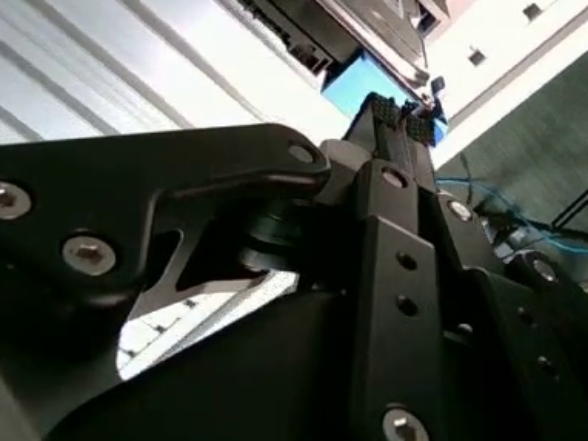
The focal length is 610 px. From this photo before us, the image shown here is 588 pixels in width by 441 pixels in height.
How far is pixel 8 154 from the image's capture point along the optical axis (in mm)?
82

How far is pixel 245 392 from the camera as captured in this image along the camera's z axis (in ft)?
0.236

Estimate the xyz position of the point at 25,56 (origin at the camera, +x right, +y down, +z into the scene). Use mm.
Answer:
(-161, -99, 379)

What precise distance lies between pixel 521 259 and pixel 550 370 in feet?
0.125

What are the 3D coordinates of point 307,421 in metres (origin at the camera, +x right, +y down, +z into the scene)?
(0.002, 0.023, 0.071)

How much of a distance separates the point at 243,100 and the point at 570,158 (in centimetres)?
109.8

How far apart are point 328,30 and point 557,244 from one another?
4.169ft

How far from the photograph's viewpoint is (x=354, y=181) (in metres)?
0.120

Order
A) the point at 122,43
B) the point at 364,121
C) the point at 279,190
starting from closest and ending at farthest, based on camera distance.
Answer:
the point at 279,190 < the point at 364,121 < the point at 122,43

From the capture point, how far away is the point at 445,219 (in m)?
0.120

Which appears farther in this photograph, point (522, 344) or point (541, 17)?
point (541, 17)

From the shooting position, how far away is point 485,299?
0.311 ft

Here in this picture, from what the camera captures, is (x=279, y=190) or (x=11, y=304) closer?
(x=11, y=304)

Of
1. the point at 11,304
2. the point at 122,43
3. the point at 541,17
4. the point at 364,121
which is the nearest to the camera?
the point at 11,304

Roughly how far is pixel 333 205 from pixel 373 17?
0.379 feet

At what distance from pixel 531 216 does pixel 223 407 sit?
4.635 feet

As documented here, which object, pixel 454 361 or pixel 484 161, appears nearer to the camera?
pixel 454 361

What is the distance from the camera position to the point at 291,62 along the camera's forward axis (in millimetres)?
361

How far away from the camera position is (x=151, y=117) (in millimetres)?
393

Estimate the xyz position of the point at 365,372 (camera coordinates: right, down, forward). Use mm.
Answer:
(8, 17, 70)

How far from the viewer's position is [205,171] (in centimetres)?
9.7

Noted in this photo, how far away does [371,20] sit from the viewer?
20.0 cm
